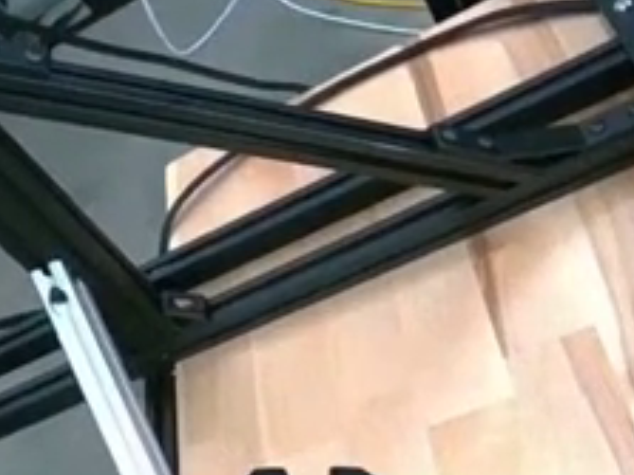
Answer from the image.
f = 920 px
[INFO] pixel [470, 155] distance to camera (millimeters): 480
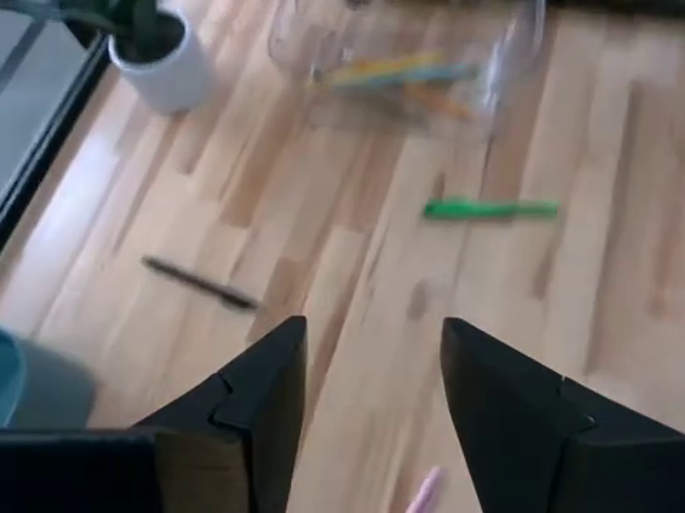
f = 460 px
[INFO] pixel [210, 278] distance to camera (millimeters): 485
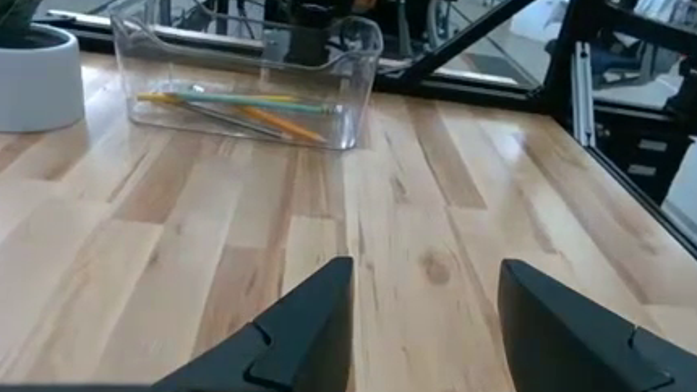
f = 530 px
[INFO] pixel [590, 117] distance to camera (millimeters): 682
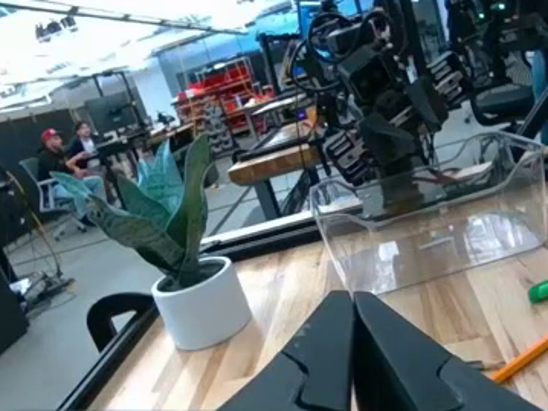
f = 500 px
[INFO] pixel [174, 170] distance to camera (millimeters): 603
